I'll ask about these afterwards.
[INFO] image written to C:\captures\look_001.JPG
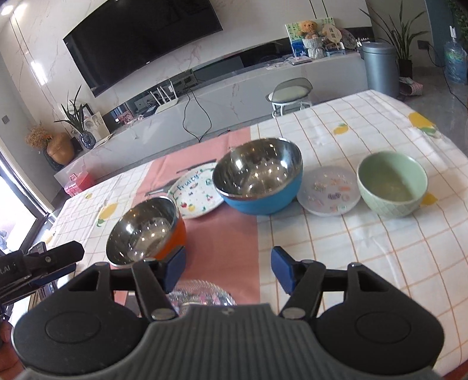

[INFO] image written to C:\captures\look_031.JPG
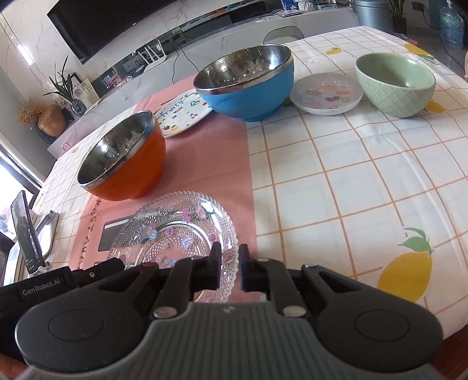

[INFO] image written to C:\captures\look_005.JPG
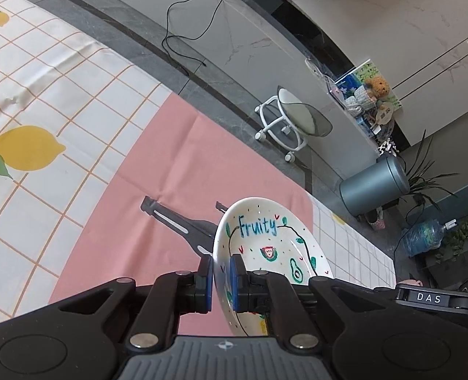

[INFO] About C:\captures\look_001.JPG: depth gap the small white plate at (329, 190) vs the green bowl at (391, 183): 0.052 meters
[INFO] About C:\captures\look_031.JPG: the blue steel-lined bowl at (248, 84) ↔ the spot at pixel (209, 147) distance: 0.094 meters
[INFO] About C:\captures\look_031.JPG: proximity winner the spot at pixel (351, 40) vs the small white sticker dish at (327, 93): the small white sticker dish at (327, 93)
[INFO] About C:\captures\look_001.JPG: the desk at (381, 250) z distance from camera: 0.206 meters
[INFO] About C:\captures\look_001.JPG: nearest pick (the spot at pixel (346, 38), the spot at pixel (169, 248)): the spot at pixel (169, 248)
